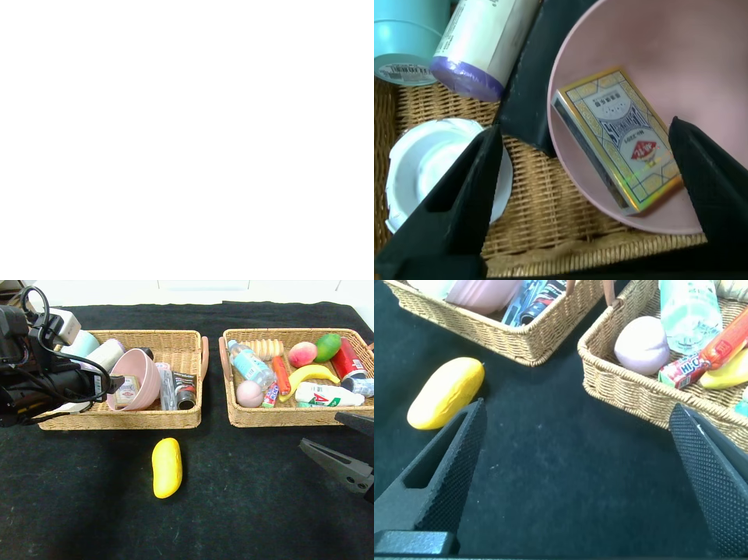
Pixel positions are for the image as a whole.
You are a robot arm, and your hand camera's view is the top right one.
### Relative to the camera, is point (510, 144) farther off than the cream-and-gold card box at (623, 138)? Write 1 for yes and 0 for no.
1

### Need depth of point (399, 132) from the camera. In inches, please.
Roughly 10.4 in.

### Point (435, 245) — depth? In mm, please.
71 mm or so.

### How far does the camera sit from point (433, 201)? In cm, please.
About 8.5 cm from the camera.

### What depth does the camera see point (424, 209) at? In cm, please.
The depth is 8.2 cm.

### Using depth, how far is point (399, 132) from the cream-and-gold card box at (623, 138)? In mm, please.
I'd say 231 mm.

